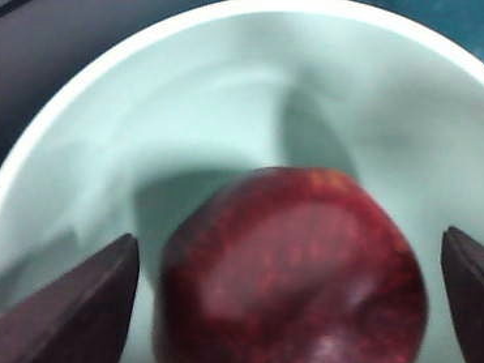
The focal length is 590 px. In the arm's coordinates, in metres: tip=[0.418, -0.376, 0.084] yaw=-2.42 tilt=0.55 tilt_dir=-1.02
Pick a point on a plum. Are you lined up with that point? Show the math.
Plum: pixel (295, 307)
Going straight down, the gripper lands at: (297, 247)
Error right in the image: about -0.002 m
Error up in the image: about -0.010 m
Image right, in the arm's axes = (cos(yaw), sin(yaw)) = (cos(-2.42), sin(-2.42)) = (-0.751, -0.661)
Image up, in the arm's axes = (-sin(yaw), cos(yaw)) = (0.661, -0.751)
Move = error right * image right + error up * image up = -0.002 * (-0.751, -0.661) + (-0.010) * (0.661, -0.751) = (-0.005, 0.009) m
Target = tip + move = (0.418, -0.376) + (-0.005, 0.009) = (0.413, -0.367) m
Distance to move = sqrt((-0.005)^2 + 0.009^2) = 0.010 m
Lined up (within 0.02 m)? 0.010 < 0.02, so yes
